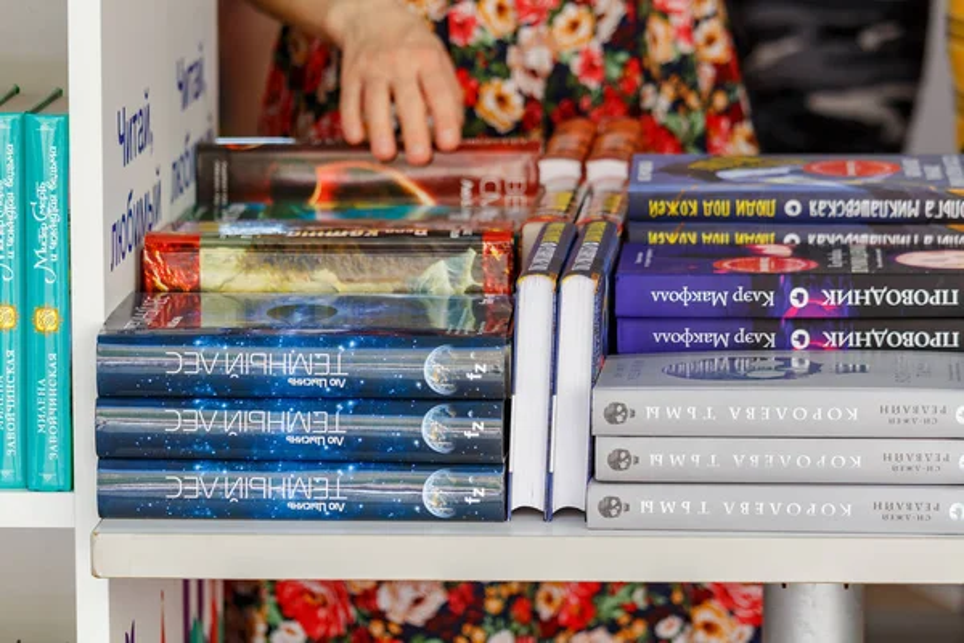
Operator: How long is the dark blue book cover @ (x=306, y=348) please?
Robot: Probably 0.21 m.
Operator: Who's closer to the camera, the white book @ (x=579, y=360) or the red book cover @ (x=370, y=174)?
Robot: The white book sits closer.
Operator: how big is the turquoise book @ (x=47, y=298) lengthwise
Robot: around 0.21 m
